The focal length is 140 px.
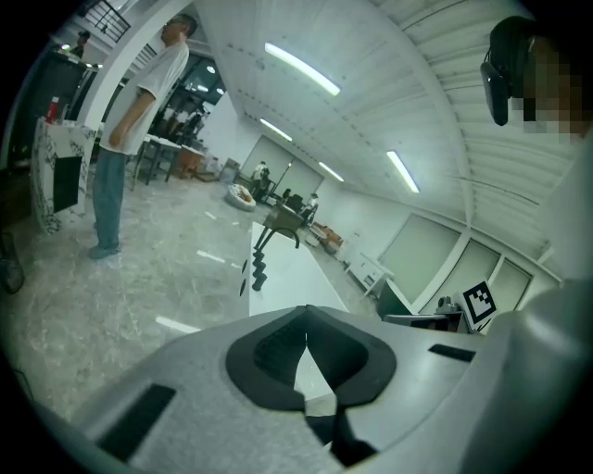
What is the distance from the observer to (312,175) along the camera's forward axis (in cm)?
552.3

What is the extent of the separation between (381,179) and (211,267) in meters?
4.42

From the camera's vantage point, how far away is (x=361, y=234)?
453.3 cm

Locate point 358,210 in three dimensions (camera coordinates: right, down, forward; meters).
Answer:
(2.176, -1.043, 5.069)

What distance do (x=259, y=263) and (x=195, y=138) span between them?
5.43 meters

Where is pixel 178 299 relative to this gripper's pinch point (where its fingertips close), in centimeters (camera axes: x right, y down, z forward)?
(-90.8, 40.0, 68.3)

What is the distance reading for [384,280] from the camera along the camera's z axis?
3.06m

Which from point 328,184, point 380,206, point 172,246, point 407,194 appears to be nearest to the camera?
point 172,246

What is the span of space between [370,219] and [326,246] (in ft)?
5.79

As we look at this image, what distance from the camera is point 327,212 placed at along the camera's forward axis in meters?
6.02

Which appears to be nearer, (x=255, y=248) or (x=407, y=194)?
(x=255, y=248)

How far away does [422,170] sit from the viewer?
2.07m

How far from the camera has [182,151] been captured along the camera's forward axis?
2.48 meters

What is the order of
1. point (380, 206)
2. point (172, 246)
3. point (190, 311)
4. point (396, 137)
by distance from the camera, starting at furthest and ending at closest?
point (380, 206), point (396, 137), point (172, 246), point (190, 311)

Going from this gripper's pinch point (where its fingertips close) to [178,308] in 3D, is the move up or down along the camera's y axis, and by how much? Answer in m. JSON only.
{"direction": "down", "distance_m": 0.444}

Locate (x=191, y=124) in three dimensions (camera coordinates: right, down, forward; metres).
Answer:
(-3.412, -3.555, 2.995)

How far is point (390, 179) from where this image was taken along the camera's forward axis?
321.6cm

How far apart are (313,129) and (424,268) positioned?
4.55m

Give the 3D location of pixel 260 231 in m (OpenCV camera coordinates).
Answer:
(-0.420, -0.065, 1.449)

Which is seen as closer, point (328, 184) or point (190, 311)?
point (190, 311)

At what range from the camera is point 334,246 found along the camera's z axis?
4.69 m

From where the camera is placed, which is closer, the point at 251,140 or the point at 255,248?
the point at 255,248

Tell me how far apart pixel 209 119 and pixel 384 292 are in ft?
25.20

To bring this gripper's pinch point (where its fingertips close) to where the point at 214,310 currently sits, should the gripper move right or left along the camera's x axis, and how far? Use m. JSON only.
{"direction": "left", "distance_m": 0.677}

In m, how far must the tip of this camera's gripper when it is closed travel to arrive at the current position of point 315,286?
1.25

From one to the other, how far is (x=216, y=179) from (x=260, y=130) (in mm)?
2560

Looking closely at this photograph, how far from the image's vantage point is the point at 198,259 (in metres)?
1.25
